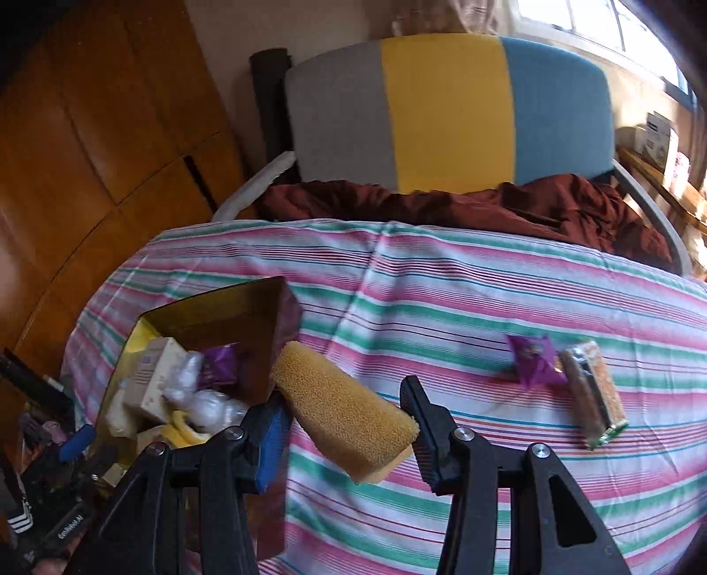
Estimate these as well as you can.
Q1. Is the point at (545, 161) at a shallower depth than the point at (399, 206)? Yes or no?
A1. no

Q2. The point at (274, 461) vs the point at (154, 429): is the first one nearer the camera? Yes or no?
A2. yes

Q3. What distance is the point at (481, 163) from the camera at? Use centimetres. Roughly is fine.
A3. approximately 67 centimeters

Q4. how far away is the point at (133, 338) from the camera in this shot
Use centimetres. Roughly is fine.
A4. approximately 32 centimeters

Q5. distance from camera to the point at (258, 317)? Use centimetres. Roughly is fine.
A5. approximately 33 centimeters

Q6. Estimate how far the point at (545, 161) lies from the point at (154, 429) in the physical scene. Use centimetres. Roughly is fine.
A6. approximately 105 centimeters

